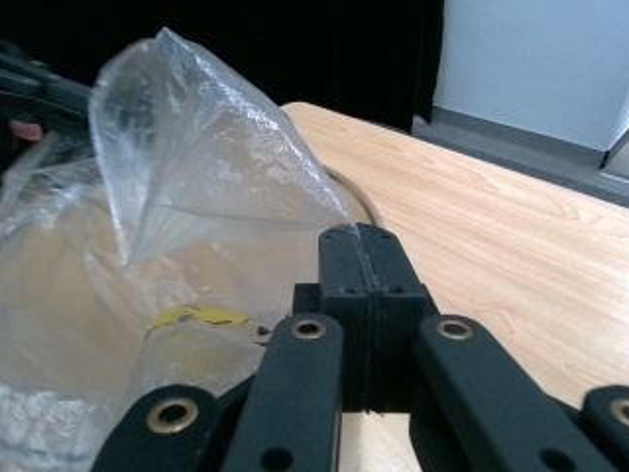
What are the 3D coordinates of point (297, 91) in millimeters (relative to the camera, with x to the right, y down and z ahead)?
(-63, -545, 1611)

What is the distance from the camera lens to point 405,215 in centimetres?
43.4

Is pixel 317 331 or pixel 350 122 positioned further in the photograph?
pixel 350 122

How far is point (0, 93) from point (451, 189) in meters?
0.40

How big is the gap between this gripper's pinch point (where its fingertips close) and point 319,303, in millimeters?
29

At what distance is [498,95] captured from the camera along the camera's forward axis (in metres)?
1.70

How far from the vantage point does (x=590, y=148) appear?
159.4 centimetres

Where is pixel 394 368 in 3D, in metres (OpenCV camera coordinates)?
(0.015, 0.025, 0.080)

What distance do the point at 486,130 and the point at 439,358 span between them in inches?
76.44

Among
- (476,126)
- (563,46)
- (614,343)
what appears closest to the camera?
(614,343)

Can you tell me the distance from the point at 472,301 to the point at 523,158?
159.3 cm

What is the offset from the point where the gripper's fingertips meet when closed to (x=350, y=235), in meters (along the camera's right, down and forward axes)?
(0.000, -0.007, 0.002)

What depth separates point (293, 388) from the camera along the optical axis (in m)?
0.06

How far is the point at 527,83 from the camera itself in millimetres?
1609

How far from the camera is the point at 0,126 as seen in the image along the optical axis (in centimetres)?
22.2

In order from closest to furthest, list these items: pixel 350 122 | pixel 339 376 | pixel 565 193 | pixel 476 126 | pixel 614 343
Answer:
pixel 339 376 → pixel 614 343 → pixel 565 193 → pixel 350 122 → pixel 476 126

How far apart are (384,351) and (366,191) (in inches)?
15.88

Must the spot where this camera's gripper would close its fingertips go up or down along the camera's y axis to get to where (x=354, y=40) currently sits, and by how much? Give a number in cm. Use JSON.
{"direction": "up", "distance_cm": 70.3}

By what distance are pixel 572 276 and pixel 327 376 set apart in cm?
36.0

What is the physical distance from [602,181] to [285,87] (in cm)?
119.8

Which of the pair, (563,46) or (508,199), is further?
(563,46)

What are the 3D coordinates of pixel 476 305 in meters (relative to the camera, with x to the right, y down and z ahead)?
(0.127, 0.055, 0.334)

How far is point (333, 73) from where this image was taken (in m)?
1.57

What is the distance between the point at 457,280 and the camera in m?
0.36

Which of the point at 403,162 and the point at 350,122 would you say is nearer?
the point at 403,162

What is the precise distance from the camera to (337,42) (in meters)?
1.53

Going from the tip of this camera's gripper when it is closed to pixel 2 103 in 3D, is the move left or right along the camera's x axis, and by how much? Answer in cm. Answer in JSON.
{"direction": "left", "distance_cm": 15.6}
